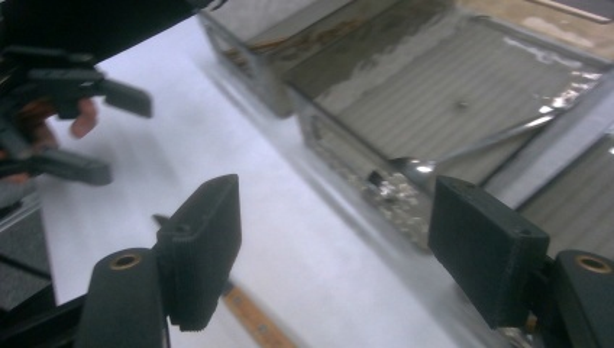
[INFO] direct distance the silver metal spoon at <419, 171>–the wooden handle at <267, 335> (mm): 167
